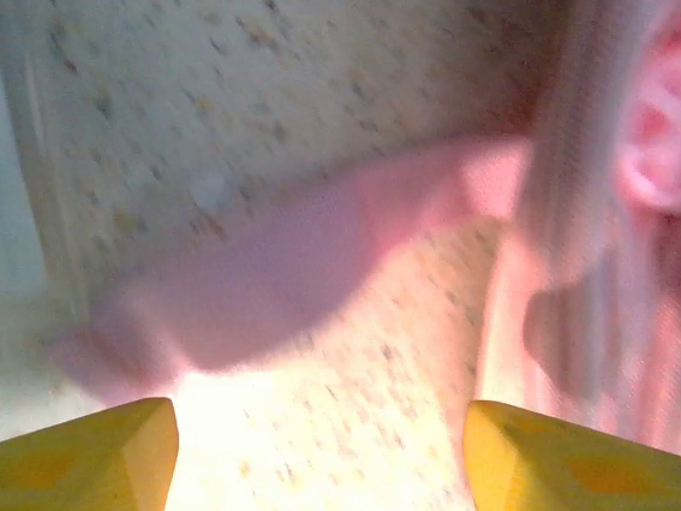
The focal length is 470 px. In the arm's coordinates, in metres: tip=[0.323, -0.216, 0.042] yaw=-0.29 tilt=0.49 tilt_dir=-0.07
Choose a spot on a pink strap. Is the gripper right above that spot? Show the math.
Pink strap: at (288, 266)
Spot straight below the gripper: (262, 348)
Error right in the picture: about 0.008 m
Error up in the picture: about 0.021 m
Picture right, in the arm's axes = (cos(yaw), sin(yaw)) = (cos(-0.29), sin(-0.29)) = (0.958, -0.286)
Picture up, in the arm's axes = (-sin(yaw), cos(yaw)) = (0.286, 0.958)
Move = error right * picture right + error up * picture up = 0.008 * (0.958, -0.286) + 0.021 * (0.286, 0.958) = (0.014, 0.018) m
Goal = tip + move = (0.323, -0.216) + (0.014, 0.018) = (0.337, -0.198) m
Distance to move = sqrt(0.014^2 + 0.018^2) = 0.023 m
Lined up (within 0.02 m)? 0.023 >= 0.02, so no
